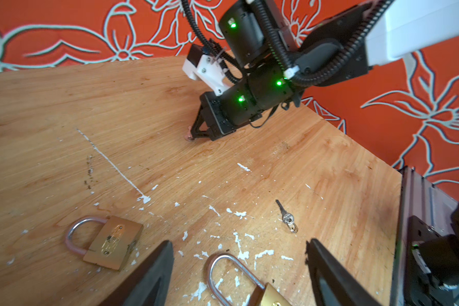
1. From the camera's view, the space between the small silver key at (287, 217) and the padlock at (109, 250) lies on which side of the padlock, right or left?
Right.
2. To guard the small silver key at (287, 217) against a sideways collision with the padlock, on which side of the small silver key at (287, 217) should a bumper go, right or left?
Left.
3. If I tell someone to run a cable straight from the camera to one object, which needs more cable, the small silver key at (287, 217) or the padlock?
The small silver key.
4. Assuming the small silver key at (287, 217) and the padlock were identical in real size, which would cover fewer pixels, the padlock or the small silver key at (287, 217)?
The small silver key.
